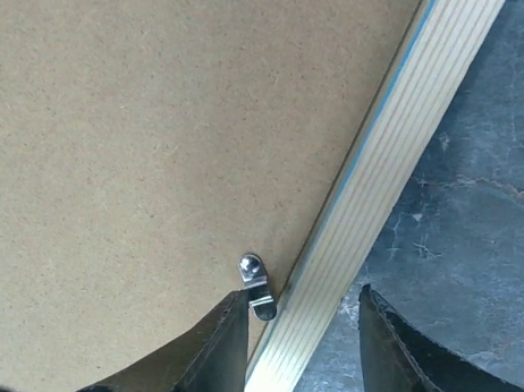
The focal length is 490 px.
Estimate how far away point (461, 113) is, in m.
0.139
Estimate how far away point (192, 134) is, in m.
0.144
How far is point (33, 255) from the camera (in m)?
0.162
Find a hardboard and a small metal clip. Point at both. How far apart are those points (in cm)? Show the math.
Hardboard: pixel (95, 124), depth ≈ 14.4 cm
Small metal clip: pixel (252, 269), depth ≈ 15.8 cm
Gap across the image ≈ 6.2 cm
Depth gap = 15.8 − 14.4 = 1.4 cm
Straight-line distance = √(gap across the image² + depth gap²) = √(6.2² + 1.4²) = 6.4 cm
